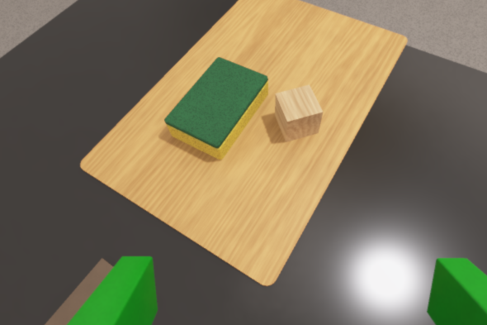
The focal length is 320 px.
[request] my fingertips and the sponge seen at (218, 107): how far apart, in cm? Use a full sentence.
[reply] From the fingertips, the distance to the sponge seen at (218, 107) comes to 26.6 centimetres.
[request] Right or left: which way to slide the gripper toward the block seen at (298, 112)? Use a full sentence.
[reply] From the hand's current position, the block seen at (298, 112) is to the right.
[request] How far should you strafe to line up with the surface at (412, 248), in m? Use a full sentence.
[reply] To line the gripper up with the surface at (412, 248), it needs to move 0.129 metres to the right.
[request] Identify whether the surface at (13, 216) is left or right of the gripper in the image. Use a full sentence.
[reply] To line up with the surface at (13, 216), the gripper must shift left.
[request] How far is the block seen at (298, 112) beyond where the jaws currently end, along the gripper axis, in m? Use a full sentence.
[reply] Looking down the gripper's axis, the fingertips are behind the block seen at (298, 112) by 0.241 metres.
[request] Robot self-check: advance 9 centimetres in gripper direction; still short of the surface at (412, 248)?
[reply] yes
